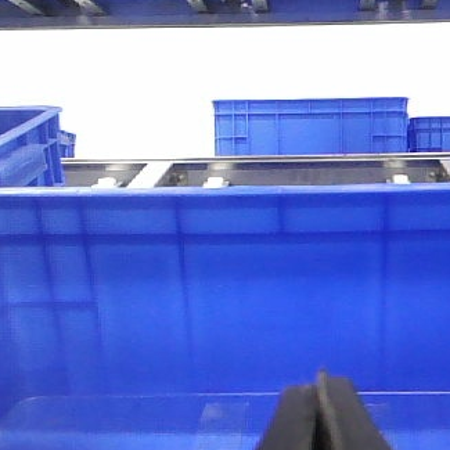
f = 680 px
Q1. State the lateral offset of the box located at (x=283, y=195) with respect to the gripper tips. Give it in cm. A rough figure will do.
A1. left: 2

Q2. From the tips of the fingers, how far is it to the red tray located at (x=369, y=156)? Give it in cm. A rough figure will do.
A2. red tray not found

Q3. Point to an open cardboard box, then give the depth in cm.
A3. not in frame

